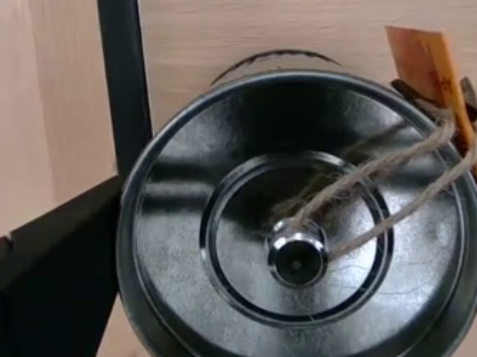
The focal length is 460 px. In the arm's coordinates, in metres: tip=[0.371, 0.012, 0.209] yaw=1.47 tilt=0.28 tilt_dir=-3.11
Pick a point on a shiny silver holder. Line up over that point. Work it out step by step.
Shiny silver holder: at (297, 244)
Spot straight below the gripper: (299, 201)
Error right in the image ≈ -0.002 m
Error up in the image ≈ -0.001 m
Image right, in the arm's axes = (cos(yaw), sin(yaw)) = (cos(1.47), sin(1.47)) = (0.101, 0.995)
Image up, in the arm's axes = (-sin(yaw), cos(yaw)) = (-0.995, 0.101)
Move = error right × image right + error up × image up = -0.002 × (0.101, 0.995) + (-0.001) × (-0.995, 0.101) = (0.001, -0.002) m
Target = tip + move = (0.371, 0.012) + (0.001, -0.002) = (0.372, 0.010) m
Length of the move = √(0.001² + (-0.002)²) = 0.002 m
Lined up already (within 0.02 m)? 0.002 < 0.02, so yes
